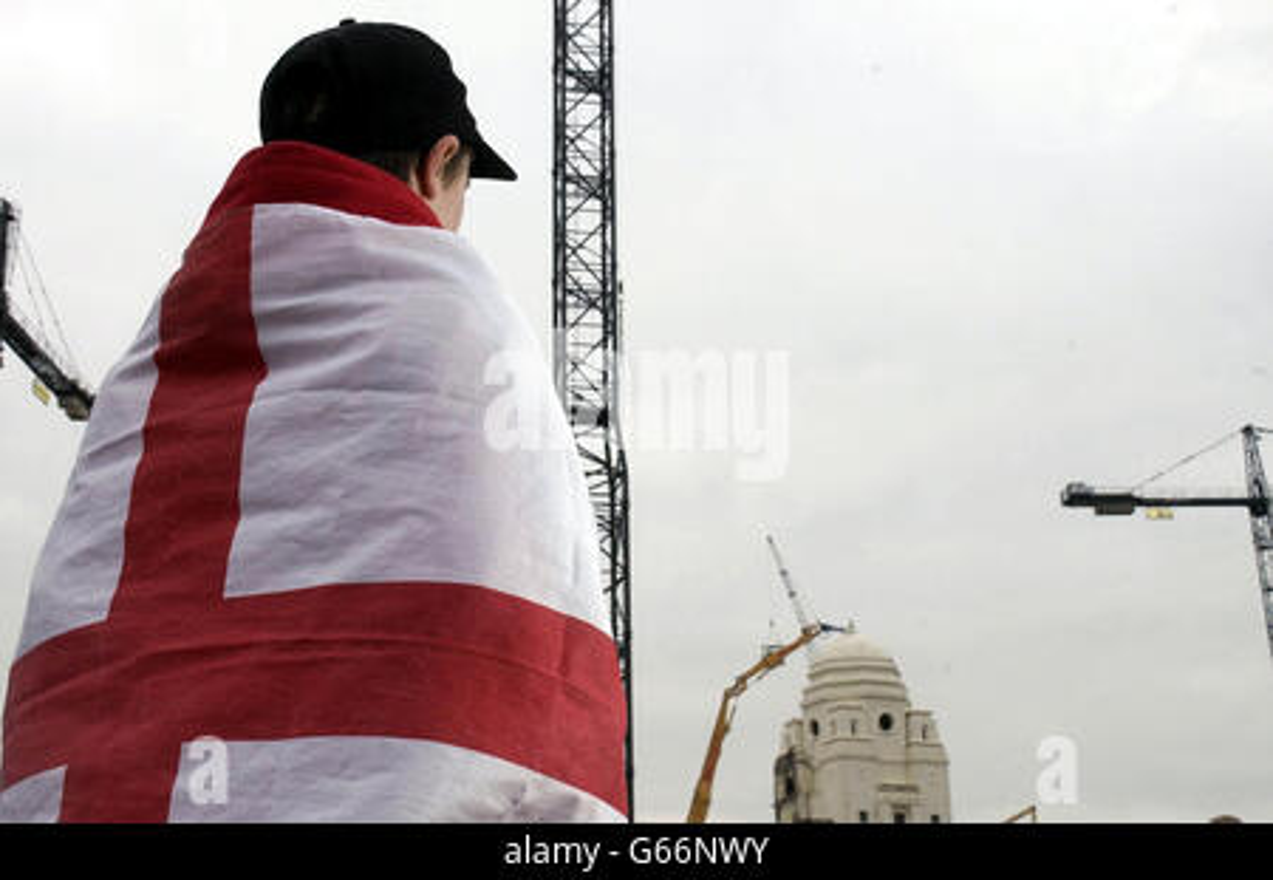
Query: How far from the camera would you say the black baseball cap at x=371, y=94 is?
Result: 2.10 meters
